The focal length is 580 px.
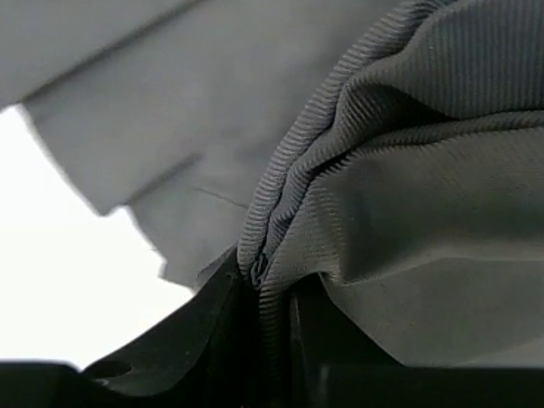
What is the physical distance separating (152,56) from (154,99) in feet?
0.053

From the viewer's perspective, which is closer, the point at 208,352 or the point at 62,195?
the point at 208,352

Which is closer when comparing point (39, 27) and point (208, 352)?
point (208, 352)

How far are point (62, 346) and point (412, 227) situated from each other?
232 mm

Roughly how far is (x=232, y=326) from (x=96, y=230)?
0.607 feet

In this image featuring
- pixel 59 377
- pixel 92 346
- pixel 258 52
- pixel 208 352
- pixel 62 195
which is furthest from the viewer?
pixel 92 346

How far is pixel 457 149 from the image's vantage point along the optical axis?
12.1cm

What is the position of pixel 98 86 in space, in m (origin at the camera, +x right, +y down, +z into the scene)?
(-0.067, -0.046, 0.226)

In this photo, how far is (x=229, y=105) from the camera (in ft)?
0.717

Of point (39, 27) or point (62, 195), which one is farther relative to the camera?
point (62, 195)

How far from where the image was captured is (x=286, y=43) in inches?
8.12

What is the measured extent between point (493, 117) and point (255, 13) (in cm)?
11.1

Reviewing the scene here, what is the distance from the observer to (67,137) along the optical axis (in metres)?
0.239

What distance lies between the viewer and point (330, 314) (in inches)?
3.87

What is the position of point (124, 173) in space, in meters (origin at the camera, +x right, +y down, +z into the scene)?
(-0.060, -0.013, 0.239)

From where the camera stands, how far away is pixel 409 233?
0.129m

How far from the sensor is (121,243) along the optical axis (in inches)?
10.55

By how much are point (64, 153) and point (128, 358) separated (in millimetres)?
182

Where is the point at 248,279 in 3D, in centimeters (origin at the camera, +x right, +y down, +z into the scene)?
(-0.5, 1.5, 11.9)

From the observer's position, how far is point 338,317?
9.7 centimetres

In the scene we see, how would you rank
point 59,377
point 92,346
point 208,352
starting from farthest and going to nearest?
point 92,346
point 208,352
point 59,377

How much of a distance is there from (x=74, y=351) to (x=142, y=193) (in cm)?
10.8

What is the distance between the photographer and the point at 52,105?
233mm
